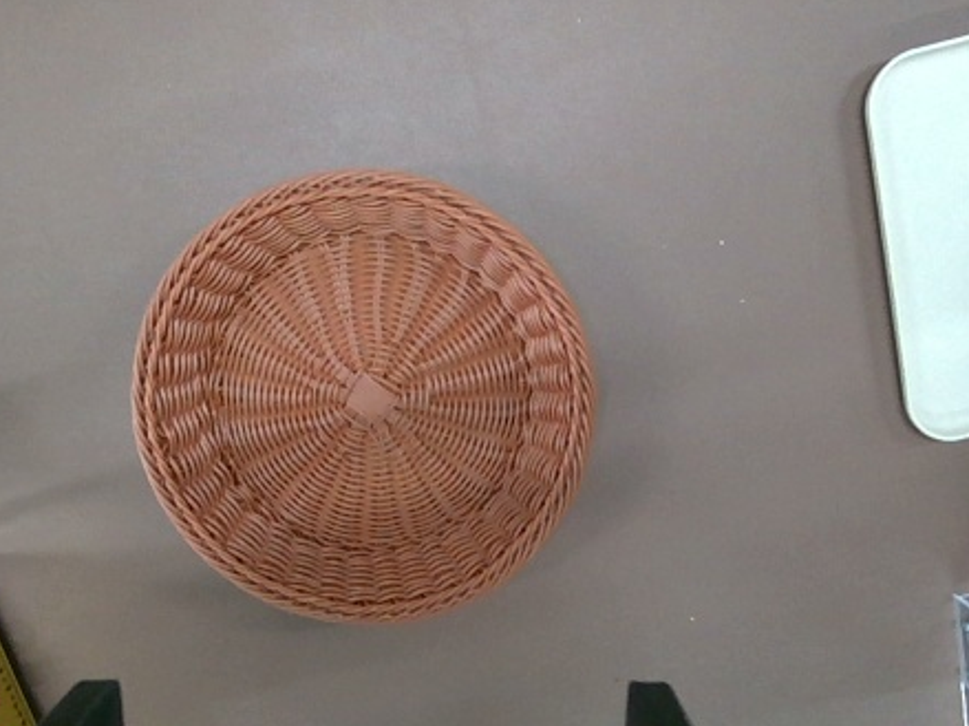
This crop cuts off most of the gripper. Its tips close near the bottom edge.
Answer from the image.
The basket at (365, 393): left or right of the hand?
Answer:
Pretty sure it's left.
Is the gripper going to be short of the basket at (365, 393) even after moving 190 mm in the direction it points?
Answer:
Yes
